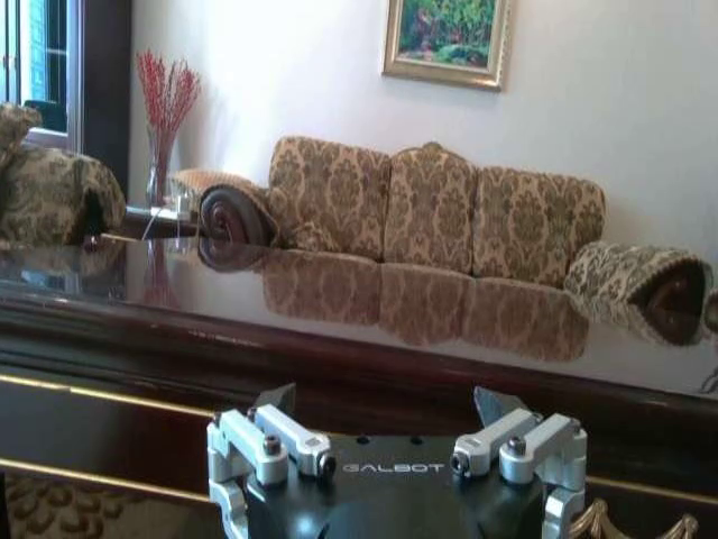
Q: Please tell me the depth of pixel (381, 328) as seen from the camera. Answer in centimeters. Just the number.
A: 52
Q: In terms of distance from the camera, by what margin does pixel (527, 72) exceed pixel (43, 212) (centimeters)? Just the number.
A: 128
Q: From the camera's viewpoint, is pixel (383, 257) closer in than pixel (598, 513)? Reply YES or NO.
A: NO
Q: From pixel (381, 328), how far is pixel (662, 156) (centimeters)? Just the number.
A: 279
